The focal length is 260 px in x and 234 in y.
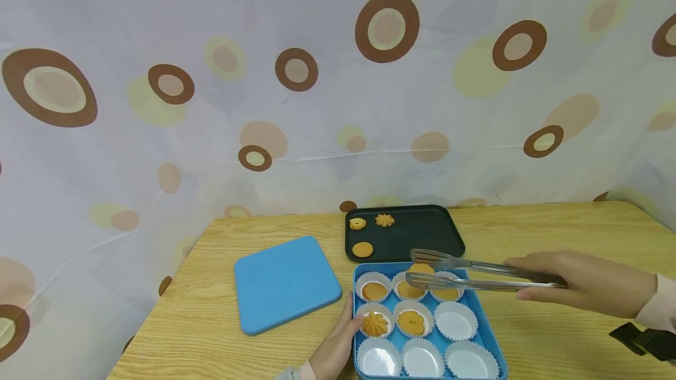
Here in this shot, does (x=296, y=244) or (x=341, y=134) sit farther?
(x=296, y=244)

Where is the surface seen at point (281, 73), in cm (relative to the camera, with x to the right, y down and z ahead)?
(-8.7, -22.7, 45.3)

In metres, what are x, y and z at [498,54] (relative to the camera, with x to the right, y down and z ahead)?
(0.264, -0.242, 0.416)

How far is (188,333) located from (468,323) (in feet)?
1.521

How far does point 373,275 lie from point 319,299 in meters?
0.108

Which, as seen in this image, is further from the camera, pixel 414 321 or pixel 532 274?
pixel 414 321

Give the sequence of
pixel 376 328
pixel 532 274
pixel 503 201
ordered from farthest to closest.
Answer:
1. pixel 503 201
2. pixel 376 328
3. pixel 532 274

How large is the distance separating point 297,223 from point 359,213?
0.516ft

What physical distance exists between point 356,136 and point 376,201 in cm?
19.4

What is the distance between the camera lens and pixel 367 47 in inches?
16.63

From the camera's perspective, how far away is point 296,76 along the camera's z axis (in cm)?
45.5

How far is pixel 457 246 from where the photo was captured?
51.7cm

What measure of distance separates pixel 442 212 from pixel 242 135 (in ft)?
1.587

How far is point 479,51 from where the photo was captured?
415mm

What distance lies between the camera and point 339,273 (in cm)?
51.0

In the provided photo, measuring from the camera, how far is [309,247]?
57.1 centimetres

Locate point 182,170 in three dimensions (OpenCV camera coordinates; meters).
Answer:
(-0.343, -0.054, 0.602)

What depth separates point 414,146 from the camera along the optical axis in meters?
0.539

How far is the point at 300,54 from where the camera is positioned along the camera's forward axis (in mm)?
433

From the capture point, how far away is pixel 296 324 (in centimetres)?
44.2

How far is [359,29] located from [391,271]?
0.446 m

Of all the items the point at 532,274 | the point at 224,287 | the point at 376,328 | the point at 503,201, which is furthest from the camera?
the point at 503,201

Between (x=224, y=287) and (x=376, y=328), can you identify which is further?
(x=224, y=287)
